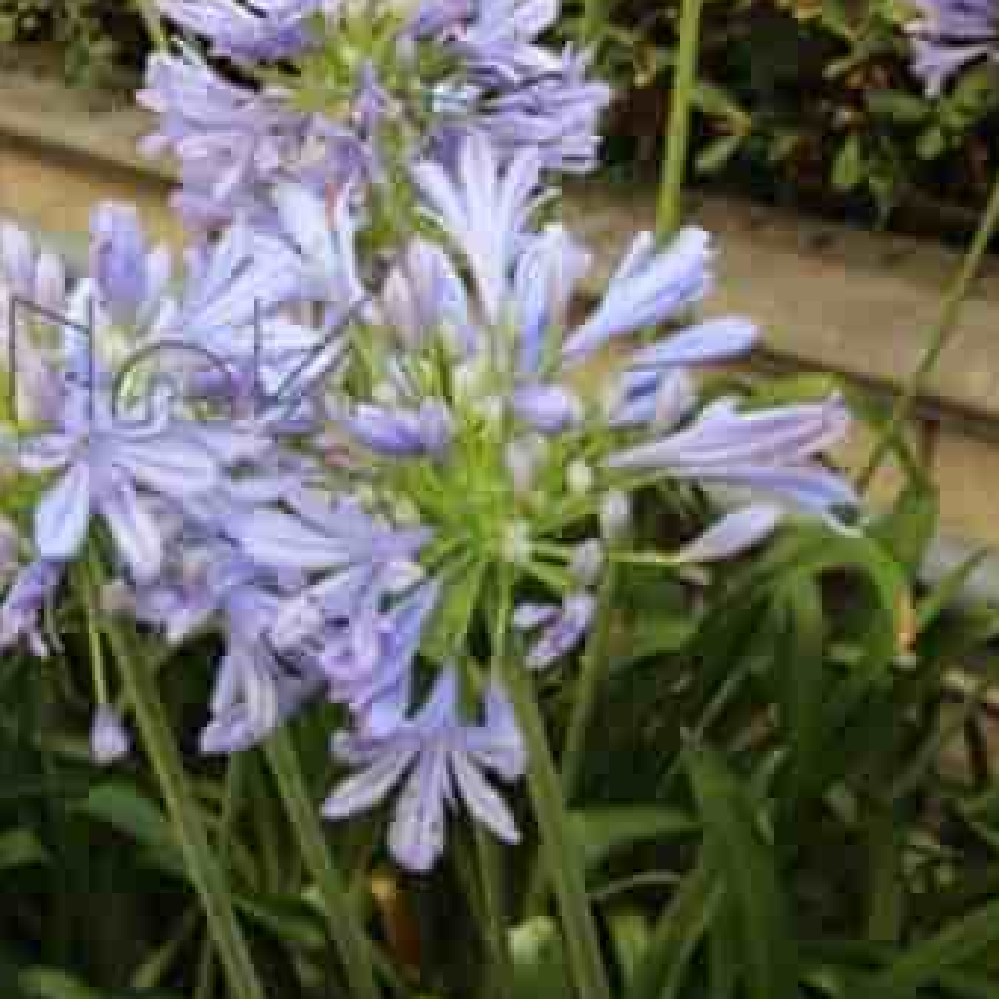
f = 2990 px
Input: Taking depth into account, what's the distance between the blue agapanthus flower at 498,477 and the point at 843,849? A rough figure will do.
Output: 55 centimeters
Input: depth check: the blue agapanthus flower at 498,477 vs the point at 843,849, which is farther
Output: the point at 843,849
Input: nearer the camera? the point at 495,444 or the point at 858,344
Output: the point at 495,444
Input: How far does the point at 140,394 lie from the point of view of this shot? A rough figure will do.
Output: 82 centimeters
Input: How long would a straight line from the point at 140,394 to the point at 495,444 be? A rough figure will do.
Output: 10 centimeters
